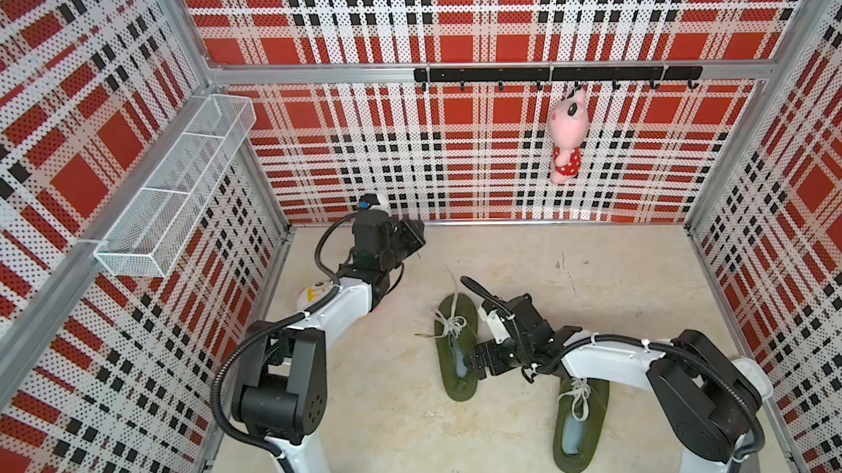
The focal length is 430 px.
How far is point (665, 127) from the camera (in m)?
1.05
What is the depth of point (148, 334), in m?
0.76
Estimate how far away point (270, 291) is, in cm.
111.8
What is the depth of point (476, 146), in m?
1.10
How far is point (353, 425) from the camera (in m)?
0.89
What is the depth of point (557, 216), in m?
1.28
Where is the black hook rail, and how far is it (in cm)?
(654, 75), 90.8 cm
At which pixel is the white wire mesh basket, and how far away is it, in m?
(143, 242), 0.693 m
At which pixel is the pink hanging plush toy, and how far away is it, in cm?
(568, 113), 91.9 cm
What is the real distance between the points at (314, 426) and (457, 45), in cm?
76.1
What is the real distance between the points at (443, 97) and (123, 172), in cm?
62.0
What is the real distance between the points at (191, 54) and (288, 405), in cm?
76.9
